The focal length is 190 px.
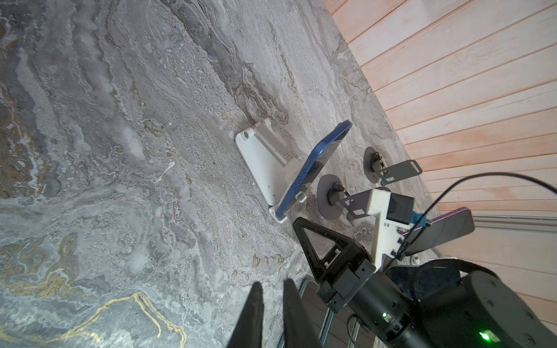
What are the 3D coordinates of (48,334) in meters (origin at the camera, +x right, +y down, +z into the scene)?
(-0.184, 0.118, 0.159)

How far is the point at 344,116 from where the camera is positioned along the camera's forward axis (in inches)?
17.14

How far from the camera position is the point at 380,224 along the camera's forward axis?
0.228 m

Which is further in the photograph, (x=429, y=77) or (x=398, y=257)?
(x=429, y=77)

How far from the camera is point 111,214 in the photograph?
0.189 metres

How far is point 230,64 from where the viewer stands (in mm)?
278

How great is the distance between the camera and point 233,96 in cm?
27.7

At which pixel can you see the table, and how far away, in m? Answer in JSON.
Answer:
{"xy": [120, 180], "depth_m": 0.195}

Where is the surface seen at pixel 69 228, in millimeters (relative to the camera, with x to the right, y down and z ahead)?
(-178, 40, 171)

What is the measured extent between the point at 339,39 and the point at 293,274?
0.480 m

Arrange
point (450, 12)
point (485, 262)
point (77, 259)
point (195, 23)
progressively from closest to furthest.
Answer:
point (77, 259) → point (195, 23) → point (450, 12) → point (485, 262)

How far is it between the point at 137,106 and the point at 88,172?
77 mm

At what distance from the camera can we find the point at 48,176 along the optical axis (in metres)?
0.167

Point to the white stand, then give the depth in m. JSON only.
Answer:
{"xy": [262, 157], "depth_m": 0.286}

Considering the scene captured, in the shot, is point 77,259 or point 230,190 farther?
point 230,190

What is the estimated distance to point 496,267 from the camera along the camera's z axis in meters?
0.653

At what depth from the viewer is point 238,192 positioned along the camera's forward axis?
10.59 inches

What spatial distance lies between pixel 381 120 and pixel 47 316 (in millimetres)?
673

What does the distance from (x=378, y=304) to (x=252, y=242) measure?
163mm
